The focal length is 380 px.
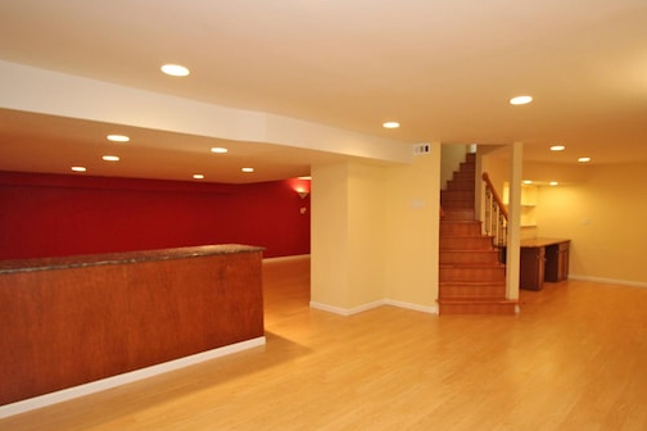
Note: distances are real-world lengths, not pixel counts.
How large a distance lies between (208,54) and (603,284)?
26.6 ft

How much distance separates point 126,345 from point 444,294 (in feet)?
13.0

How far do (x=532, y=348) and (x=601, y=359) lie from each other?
61cm

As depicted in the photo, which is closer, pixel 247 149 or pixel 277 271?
pixel 247 149

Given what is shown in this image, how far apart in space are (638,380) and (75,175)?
870 centimetres

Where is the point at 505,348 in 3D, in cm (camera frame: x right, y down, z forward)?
(193, 141, 381)

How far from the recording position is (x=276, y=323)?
4.86 m

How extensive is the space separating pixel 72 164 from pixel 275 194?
512 cm

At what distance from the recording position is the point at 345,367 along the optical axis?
344 cm

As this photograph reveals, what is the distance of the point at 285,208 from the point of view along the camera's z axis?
10.7 metres

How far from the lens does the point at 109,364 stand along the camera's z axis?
10.4 ft

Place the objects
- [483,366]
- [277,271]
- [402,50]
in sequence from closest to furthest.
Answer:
[402,50], [483,366], [277,271]

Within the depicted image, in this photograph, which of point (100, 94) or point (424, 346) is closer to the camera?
point (100, 94)

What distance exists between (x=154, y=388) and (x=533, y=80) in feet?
12.3

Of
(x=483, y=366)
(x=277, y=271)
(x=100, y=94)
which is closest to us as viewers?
(x=100, y=94)

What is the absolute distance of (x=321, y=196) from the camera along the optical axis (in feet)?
18.2

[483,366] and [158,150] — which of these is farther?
[158,150]

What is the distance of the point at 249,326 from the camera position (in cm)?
403

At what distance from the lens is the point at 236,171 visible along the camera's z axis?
671 centimetres

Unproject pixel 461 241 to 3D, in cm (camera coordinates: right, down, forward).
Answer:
(218, 42, 582)

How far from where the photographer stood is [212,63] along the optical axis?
2.49 meters

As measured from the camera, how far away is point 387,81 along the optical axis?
107 inches

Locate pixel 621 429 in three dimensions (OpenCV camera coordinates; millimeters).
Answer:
(1992, 1426, 2318)
